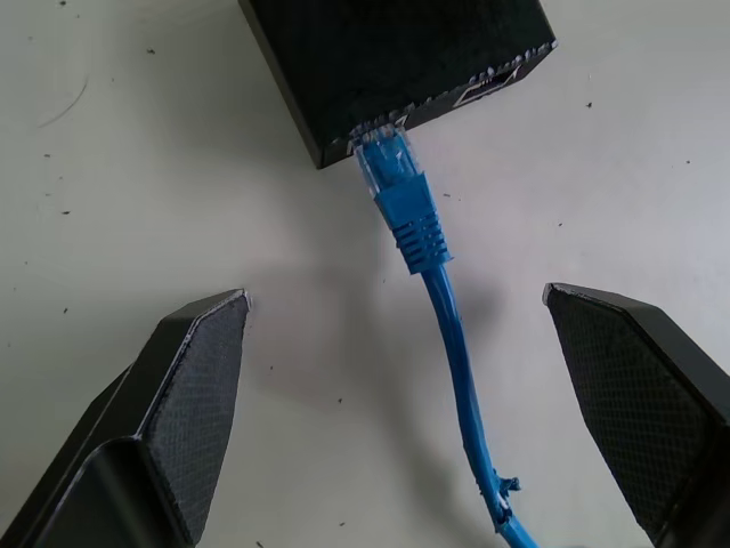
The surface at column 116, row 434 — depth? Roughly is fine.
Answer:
57 mm.
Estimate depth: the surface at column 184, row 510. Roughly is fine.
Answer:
65 mm.
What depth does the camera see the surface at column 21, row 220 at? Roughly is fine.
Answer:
102 mm.
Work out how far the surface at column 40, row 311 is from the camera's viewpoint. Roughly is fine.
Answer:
101 mm.
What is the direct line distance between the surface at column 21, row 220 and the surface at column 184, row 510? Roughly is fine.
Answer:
79 mm.
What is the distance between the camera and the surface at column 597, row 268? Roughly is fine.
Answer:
118 mm.
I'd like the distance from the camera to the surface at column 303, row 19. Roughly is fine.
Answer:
88 mm.
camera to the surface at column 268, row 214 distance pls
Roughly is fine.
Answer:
107 mm.
